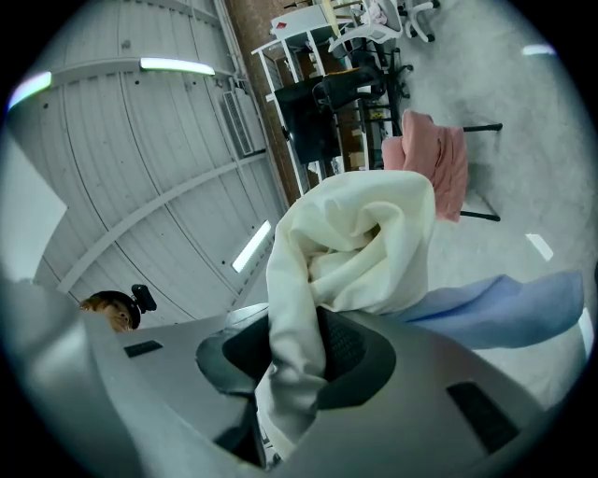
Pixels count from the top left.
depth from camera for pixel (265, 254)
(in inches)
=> 132.6
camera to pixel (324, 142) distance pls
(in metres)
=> 2.006
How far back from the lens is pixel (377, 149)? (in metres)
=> 2.104
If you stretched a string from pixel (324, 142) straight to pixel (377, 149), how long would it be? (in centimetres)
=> 98.7
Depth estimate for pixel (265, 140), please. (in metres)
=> 2.782
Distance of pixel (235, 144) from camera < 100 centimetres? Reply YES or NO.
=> NO.
